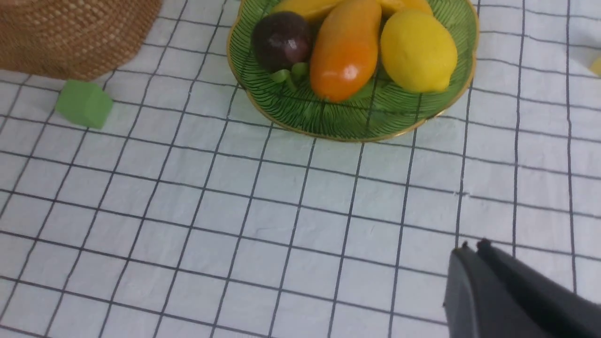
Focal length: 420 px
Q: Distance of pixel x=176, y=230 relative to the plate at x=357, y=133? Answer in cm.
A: 19.8cm.
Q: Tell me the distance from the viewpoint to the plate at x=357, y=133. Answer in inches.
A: 16.6in.
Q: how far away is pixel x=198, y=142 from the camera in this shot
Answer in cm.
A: 43.9cm.
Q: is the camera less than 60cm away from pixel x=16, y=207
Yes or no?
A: Yes.
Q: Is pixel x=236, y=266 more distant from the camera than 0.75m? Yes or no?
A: No.
